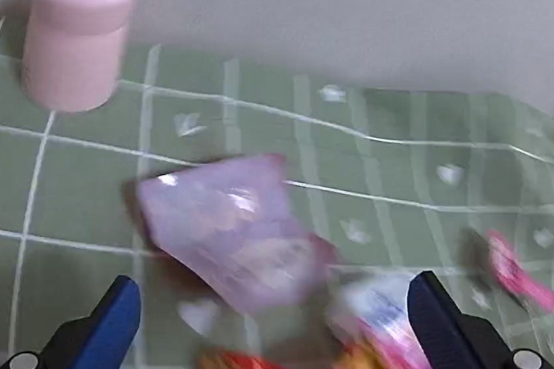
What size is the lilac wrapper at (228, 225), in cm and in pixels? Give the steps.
Actual size ≈ 7.3 cm
Edges: (198, 165), (270, 309)
Size in the image = √((270 - 198)² + (309 - 165)²) = 161 px
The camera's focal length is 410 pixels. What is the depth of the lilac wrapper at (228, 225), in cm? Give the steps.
Depth = focal length · actual size / size in the image = 410 · 7.3 / 161 = 18.6 cm
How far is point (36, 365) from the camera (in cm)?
6.9
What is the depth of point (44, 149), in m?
0.17
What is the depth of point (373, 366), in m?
0.15
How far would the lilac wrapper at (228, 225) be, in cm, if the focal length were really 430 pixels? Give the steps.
Depth = focal length · actual size / size in the image = 430 · 7.3 / 161 = 19.5 cm
